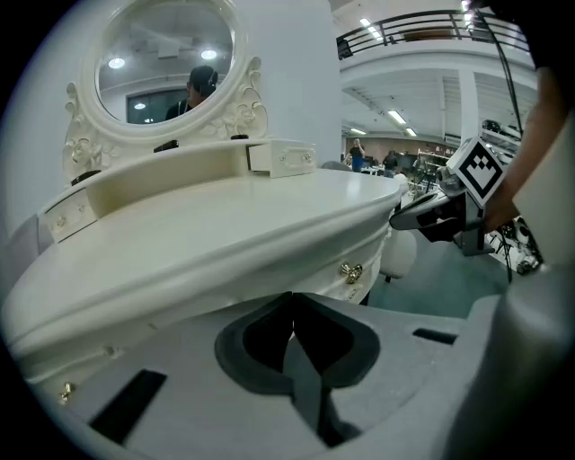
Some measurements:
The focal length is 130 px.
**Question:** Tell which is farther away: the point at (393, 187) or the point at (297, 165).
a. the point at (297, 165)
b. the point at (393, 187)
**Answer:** a. the point at (297, 165)

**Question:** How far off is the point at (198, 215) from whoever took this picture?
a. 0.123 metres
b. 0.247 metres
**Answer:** a. 0.123 metres

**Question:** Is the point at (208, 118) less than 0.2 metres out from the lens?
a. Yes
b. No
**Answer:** b. No

